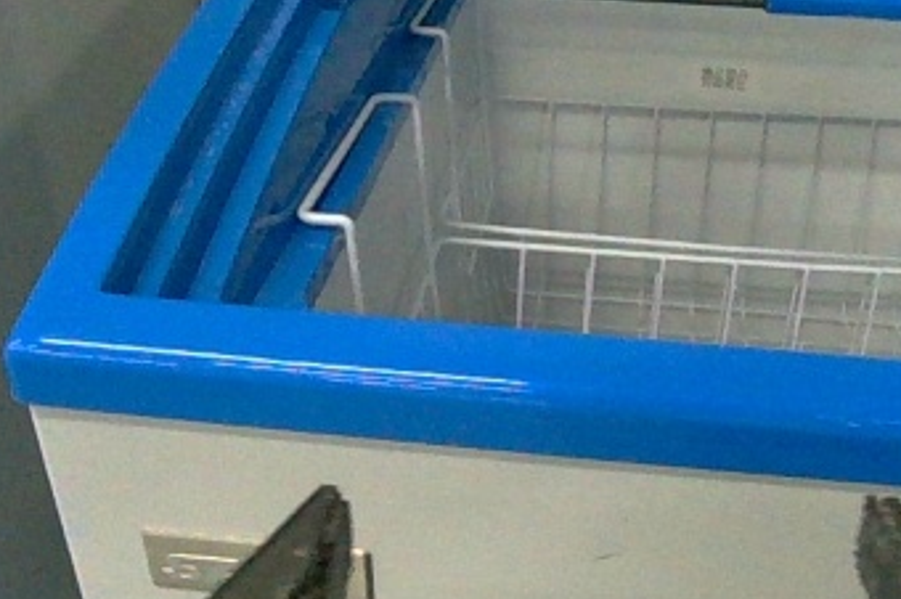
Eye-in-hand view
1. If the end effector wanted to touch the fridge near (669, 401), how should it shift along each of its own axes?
right: 1.3 in, then down: 3.6 in, then forward: 5.9 in
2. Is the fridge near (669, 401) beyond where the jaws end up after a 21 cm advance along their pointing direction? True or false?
false
